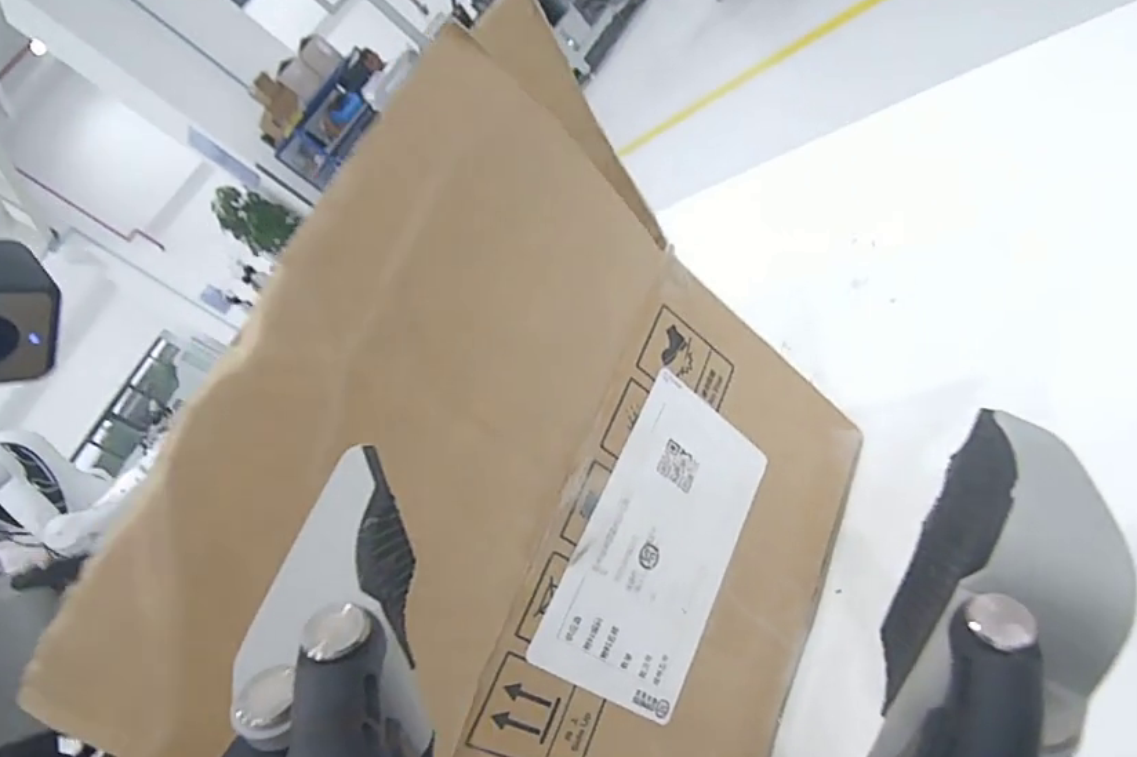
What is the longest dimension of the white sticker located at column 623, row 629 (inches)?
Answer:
5.0
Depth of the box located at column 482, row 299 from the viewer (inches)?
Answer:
9.3
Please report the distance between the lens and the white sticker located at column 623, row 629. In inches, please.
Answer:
10.5
